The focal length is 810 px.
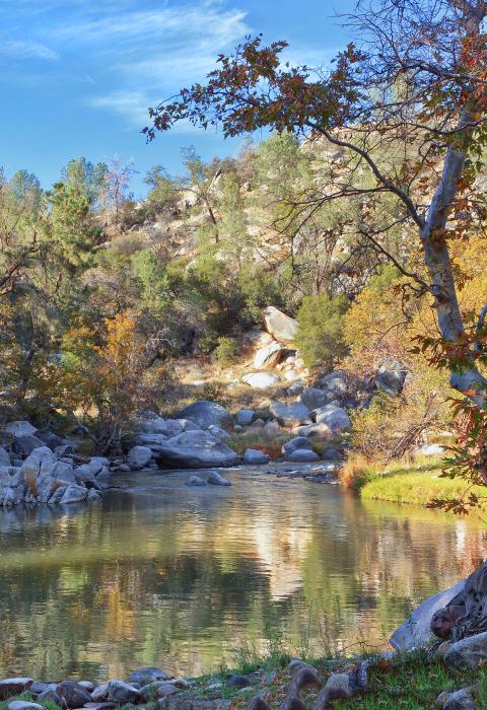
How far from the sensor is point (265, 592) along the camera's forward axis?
13500 mm

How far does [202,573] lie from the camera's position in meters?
15.0

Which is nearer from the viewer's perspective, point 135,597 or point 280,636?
point 280,636

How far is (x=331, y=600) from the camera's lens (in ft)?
42.0

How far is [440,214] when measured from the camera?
24.9 feet

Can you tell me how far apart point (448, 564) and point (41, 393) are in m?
22.8

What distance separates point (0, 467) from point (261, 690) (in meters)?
21.0

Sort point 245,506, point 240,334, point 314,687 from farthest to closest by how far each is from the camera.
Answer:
point 240,334, point 245,506, point 314,687

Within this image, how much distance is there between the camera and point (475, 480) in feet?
24.7

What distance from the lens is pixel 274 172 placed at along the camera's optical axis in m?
60.3

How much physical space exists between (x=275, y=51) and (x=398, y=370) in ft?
80.2

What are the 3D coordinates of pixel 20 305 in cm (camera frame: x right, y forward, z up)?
(-1054, 3834, 233)

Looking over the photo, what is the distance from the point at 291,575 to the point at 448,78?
10304 millimetres

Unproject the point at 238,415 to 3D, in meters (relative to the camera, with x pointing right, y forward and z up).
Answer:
(-0.25, 44.78, -3.34)

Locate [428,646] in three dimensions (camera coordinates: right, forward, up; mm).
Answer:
(1730, 7574, -2726)

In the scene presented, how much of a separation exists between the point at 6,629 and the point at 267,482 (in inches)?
708

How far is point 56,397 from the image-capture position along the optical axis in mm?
34562

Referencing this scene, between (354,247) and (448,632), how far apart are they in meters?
3.99

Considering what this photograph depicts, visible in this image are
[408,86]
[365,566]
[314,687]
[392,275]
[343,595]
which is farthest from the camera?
[392,275]

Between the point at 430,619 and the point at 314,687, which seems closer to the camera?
the point at 314,687

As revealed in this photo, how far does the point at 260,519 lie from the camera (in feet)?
69.2

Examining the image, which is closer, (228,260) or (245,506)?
(245,506)

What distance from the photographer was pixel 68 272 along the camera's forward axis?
182 ft
